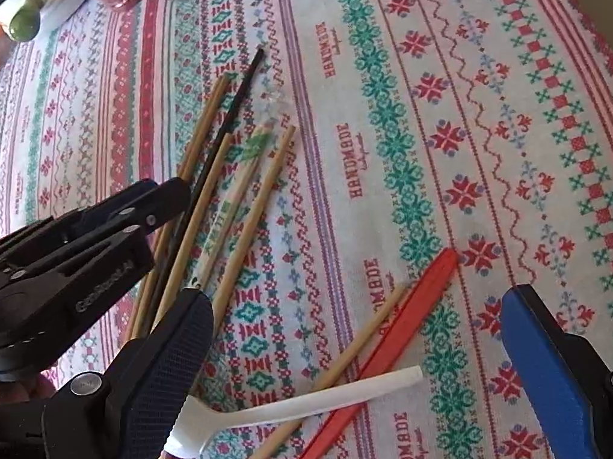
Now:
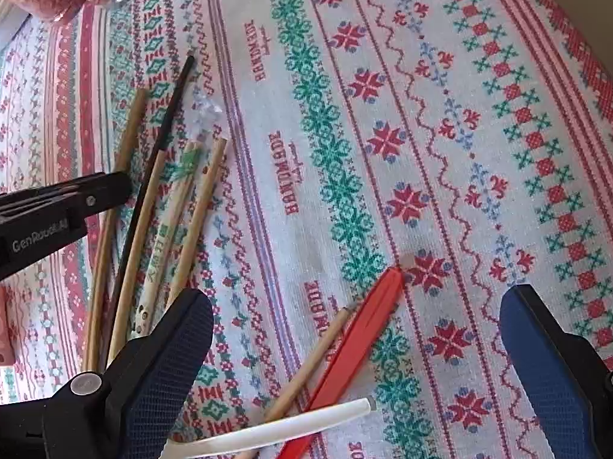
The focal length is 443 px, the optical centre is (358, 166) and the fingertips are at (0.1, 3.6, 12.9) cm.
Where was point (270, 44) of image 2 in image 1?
[341, 45]
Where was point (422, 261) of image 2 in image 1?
[475, 244]
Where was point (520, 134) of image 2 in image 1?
[566, 138]
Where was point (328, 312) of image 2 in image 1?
[385, 288]
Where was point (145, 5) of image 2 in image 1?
out of view
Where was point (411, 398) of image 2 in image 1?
[458, 369]
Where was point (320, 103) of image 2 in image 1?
[387, 100]
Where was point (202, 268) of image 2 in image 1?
[262, 245]
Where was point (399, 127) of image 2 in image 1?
[459, 126]
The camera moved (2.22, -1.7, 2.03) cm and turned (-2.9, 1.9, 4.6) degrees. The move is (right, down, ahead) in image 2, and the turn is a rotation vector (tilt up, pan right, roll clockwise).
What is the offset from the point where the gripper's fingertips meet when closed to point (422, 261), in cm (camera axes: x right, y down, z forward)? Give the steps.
Match in image 1: (475, 244)
Lens distortion: small
With the camera's turn undone = (475, 244) rotated by (2.9, -1.9, -4.6) degrees = (464, 212)
Shift in y = 212 - 261 = -49 px
Pixels from centre = 212 - 166 = 46 px
Depth = (focal length * move down - pixels from centre * move ahead) / shift = (443 * (-1.7) - 46 * 2.03) / (-49) = (-753.1 - 93.38) / (-49) = -846.48 / (-49) = 17.3 cm
Right of the camera = (x - centre x) * depth / focal length = (422 - 358) * 17.3 / 443 = 2.5 cm
Down from the camera = (y - centre y) * depth / focal length = (261 - 166) * 17.3 / 443 = 3.7 cm
Offset = (right, down, depth) - fingertips = (2.5, 3.7, 17.3) - (0.1, 3.6, 12.9) = (2.4, 0.1, 4.4) cm
If I closed now, would that point be between the fingertips? no
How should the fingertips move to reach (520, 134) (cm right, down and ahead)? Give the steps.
Match in image 1: (566, 138)
Lens distortion: too large to triangulate
Depth ≈ 16.8 cm
Right of the camera ≈ 6.4 cm
Down from the camera ≈ -1.3 cm
Offset = (right, down, depth) - fingertips = (6.4, -1.3, 16.8) - (0.1, 3.6, 12.9) = (6.3, -4.9, 3.9) cm
If I closed now, would that point be between the fingertips? no
